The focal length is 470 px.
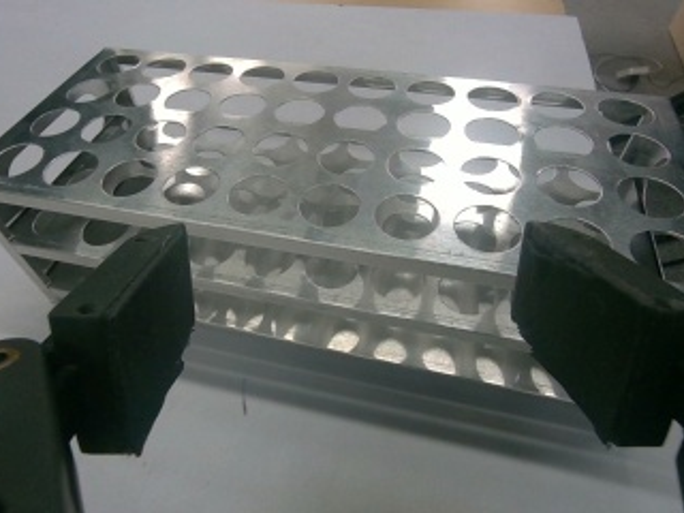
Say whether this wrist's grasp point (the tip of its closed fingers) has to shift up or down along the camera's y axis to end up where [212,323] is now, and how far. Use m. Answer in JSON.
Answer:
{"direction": "down", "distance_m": 0.021}

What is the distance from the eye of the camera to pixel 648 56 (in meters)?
1.75

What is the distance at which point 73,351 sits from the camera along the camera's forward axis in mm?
66

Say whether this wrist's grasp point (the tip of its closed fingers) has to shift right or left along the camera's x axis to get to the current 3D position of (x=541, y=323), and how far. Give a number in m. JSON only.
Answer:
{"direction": "right", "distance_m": 0.036}

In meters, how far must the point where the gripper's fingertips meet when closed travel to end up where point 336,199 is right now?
0.04

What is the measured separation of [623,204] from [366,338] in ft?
0.31

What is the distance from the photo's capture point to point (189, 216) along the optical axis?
0.463ft

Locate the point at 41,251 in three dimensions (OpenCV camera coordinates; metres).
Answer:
(-0.118, -0.002, 0.176)

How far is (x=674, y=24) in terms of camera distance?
185.9 centimetres

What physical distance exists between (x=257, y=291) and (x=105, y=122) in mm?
90

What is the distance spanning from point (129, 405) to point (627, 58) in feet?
7.01

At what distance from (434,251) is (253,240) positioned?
53 mm

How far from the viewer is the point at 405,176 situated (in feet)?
0.49

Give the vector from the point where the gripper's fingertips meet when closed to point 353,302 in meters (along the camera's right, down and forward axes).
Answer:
(0.000, 0.009, 0.044)

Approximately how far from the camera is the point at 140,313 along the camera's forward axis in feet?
0.24

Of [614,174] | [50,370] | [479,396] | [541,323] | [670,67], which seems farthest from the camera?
[670,67]

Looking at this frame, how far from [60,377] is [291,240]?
78mm

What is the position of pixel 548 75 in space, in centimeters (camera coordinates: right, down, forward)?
(14.4, -12.6, 33.0)

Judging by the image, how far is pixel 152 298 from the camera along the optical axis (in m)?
0.08

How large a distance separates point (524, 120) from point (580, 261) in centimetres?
10.1

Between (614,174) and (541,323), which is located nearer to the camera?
(541,323)

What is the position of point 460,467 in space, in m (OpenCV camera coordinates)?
(0.042, 0.075, 0.167)

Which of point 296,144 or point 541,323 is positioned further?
point 296,144

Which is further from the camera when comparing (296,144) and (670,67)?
(670,67)

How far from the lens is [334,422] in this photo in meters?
0.18

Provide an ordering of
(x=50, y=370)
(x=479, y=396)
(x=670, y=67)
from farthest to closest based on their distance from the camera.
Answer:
(x=670, y=67)
(x=479, y=396)
(x=50, y=370)

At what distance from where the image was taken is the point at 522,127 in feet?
0.55
